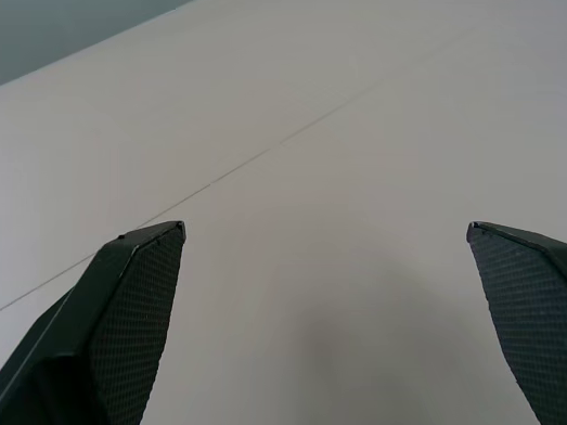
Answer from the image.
Q: Which is farther from the spot the photo was taken from, point (532, 391) or point (231, 155)?
a. point (532, 391)
b. point (231, 155)
A: b
Q: please estimate depth for point (488, 255)
a. 40.7 cm
b. 9.4 cm
c. 19.6 cm
d. 4.5 cm
A: b
Q: Point (243, 161) is how far from the camera?
a. 32.8 cm
b. 13.4 cm
c. 8.6 cm
d. 21.0 cm
A: a
Q: I want to know how far point (526, 355) is from the camera.
a. 11.6 cm
b. 7.9 cm
c. 5.4 cm
A: b
Q: Estimate how far from the lens point (559, 319) is.
a. 7.0 cm
b. 2.4 cm
c. 3.4 cm
d. 4.9 cm
A: a
